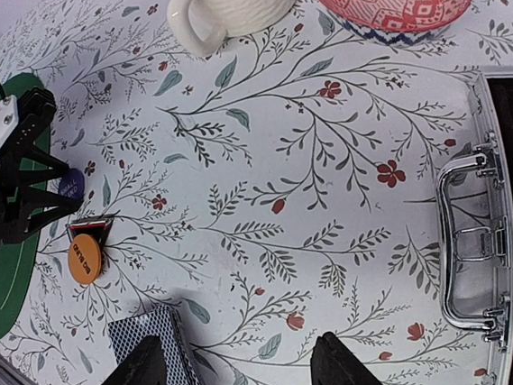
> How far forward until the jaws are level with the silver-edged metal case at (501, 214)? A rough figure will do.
49 millimetres
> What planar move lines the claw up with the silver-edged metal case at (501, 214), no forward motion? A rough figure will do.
right: 152 millimetres, up: 21 millimetres
